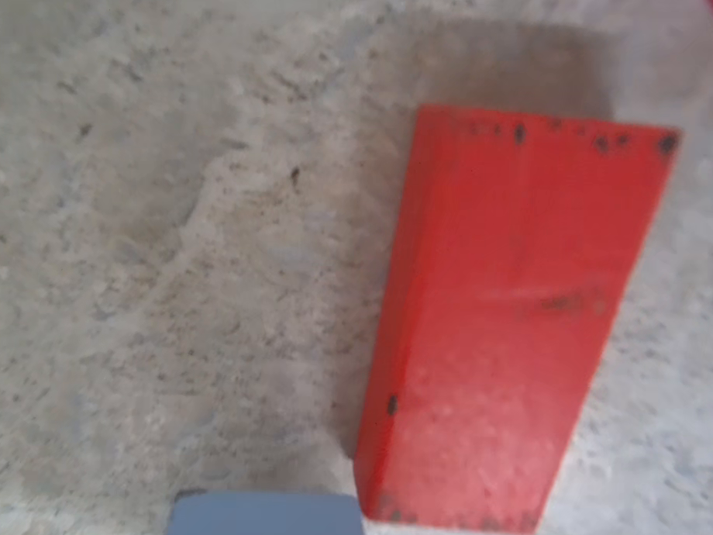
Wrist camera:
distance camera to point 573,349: 7.8cm
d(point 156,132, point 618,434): 9.2cm
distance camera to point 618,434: 10.0cm
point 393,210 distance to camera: 8.3cm
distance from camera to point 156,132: 7.5cm
